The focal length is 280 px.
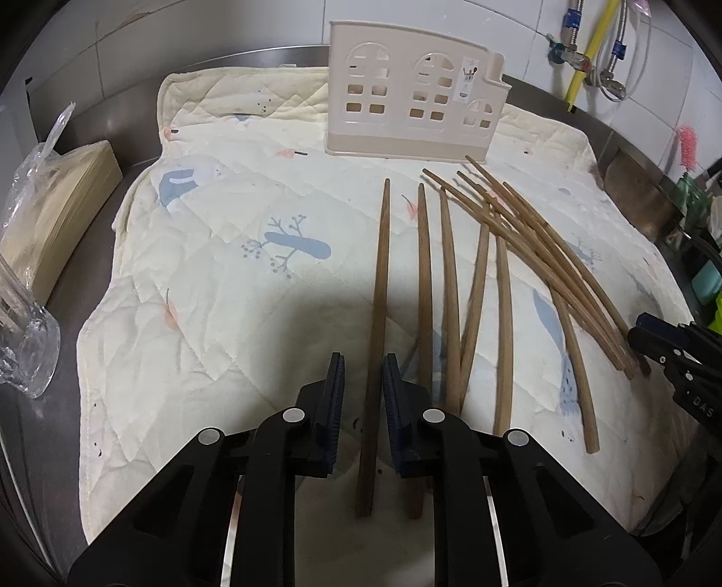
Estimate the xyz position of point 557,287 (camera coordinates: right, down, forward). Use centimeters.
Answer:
(14.4, -0.3, 17.2)

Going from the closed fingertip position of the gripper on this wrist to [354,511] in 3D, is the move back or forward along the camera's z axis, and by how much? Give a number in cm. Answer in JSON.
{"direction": "back", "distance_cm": 4.1}

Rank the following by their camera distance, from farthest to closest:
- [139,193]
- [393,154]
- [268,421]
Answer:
1. [393,154]
2. [139,193]
3. [268,421]

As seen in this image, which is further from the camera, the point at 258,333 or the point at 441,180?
the point at 441,180

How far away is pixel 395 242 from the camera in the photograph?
0.189 m

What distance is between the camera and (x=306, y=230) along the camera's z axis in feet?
0.613

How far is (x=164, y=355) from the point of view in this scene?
12.0 cm

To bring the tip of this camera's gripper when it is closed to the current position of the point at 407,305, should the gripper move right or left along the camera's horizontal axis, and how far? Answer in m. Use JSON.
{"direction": "right", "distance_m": 0.025}

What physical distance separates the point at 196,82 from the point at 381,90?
0.218 meters

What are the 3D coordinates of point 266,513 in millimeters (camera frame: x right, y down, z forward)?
(-20, 45, 40)

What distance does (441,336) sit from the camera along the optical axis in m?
0.148

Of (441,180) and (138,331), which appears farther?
(441,180)

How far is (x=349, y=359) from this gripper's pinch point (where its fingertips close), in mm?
8

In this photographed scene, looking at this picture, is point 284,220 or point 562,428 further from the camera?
point 284,220

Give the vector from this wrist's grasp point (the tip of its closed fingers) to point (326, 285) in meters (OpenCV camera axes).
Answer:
(-0.022, -0.038, 0.030)

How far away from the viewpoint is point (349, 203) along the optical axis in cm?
20.9

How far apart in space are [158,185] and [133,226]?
55 mm

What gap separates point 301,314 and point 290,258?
4.2 cm

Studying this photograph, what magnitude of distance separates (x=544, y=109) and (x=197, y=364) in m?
0.581

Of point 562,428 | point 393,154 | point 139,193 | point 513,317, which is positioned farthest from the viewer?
point 393,154

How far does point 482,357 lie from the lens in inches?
5.57

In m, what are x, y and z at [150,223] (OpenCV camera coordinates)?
(-0.176, -0.056, 0.174)

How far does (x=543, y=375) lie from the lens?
0.136m

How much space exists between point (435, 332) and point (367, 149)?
20.4 cm

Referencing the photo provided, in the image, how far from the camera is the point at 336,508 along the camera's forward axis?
91 millimetres

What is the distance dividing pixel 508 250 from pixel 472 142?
5.97 inches

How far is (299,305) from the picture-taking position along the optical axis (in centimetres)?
15.1
